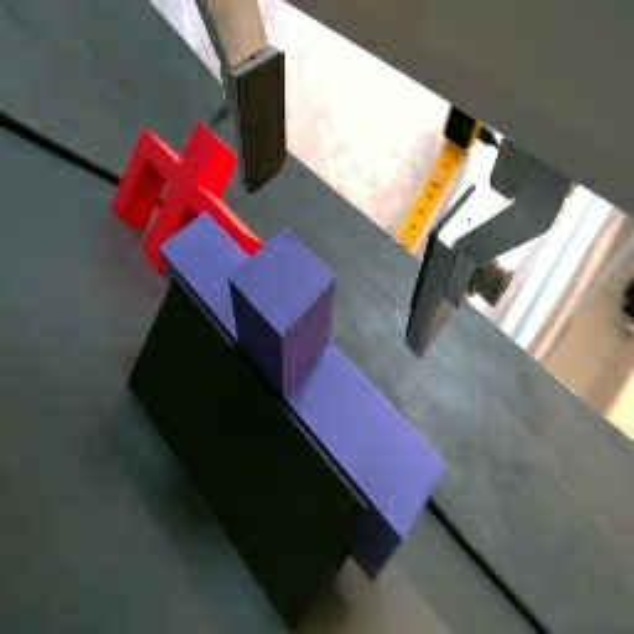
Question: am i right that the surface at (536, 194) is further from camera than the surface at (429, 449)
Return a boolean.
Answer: false

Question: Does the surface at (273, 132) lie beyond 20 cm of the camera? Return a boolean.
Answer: false

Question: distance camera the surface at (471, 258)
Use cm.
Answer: I'd say 9.7 cm.

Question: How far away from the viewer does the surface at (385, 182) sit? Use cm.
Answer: Somewhere near 60.4 cm.

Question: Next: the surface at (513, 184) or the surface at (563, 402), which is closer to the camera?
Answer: The surface at (513, 184) is closer.

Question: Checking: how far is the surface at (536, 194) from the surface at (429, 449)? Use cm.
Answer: About 9.3 cm.

